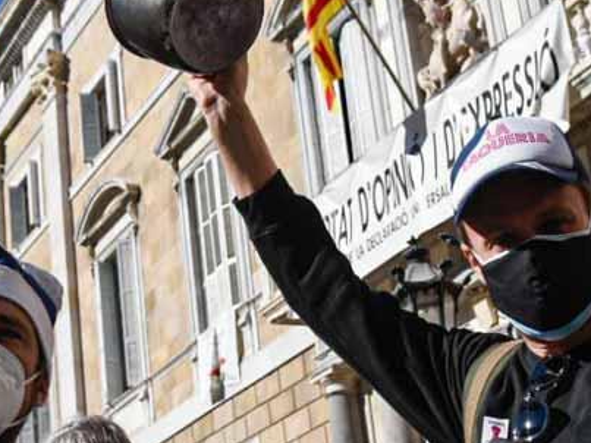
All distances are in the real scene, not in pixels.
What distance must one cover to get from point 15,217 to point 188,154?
7.75 m

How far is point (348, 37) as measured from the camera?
47.4 ft

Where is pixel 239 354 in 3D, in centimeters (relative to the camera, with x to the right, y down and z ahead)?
(-68, 162, 1561)

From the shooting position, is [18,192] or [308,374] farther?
[18,192]

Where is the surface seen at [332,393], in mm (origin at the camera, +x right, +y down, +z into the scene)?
(376, 1789, 13302)

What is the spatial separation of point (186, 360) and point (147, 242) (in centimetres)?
220

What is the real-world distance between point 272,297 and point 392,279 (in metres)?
2.42

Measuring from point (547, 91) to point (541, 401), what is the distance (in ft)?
26.8

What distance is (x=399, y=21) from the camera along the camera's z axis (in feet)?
43.8

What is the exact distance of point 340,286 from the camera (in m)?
2.68

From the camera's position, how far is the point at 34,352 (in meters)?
2.32

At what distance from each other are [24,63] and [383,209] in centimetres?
1371

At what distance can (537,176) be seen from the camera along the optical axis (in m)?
2.37

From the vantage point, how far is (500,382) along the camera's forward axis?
7.86 ft

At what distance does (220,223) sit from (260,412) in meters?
2.67

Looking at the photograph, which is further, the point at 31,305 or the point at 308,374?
the point at 308,374

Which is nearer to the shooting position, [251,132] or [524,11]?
[251,132]

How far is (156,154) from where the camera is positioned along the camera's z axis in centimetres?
1803

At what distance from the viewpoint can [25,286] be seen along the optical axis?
231 centimetres

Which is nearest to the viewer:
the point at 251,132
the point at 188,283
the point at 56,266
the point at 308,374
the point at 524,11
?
the point at 251,132

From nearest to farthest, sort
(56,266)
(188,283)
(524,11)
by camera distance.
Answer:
1. (524,11)
2. (188,283)
3. (56,266)

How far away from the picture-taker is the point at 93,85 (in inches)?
821

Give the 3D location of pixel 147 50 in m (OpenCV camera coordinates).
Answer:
(-0.33, -0.38, 2.87)
